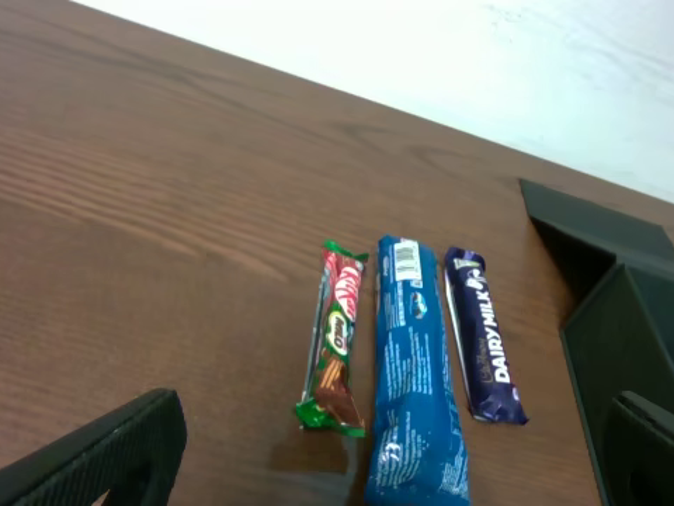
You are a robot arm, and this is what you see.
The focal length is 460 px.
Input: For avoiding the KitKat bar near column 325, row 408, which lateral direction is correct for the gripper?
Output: right
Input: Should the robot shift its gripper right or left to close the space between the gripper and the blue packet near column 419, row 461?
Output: right
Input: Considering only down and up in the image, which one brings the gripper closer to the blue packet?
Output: down
